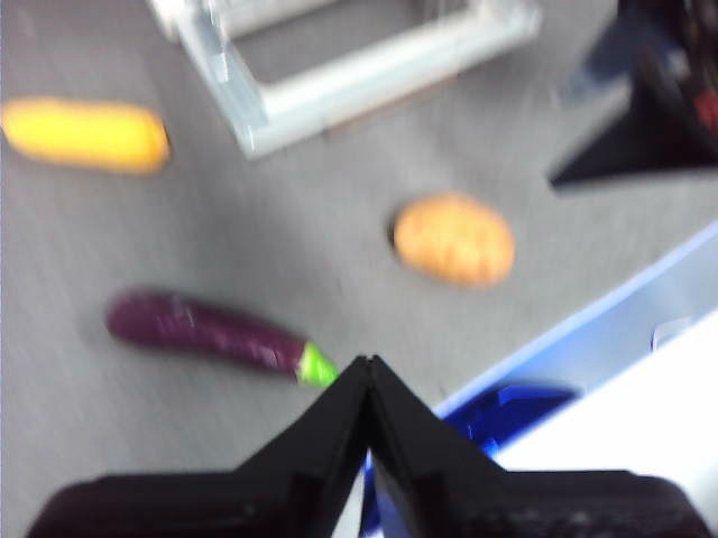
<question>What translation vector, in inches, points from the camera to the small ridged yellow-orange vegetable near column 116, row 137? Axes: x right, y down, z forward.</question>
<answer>-7.8, -4.1, 16.0</answer>
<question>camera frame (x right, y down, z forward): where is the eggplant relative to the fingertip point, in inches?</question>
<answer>-5.5, 0.2, 8.8</answer>
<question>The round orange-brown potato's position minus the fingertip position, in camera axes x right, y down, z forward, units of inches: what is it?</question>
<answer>2.5, -2.2, 10.6</answer>
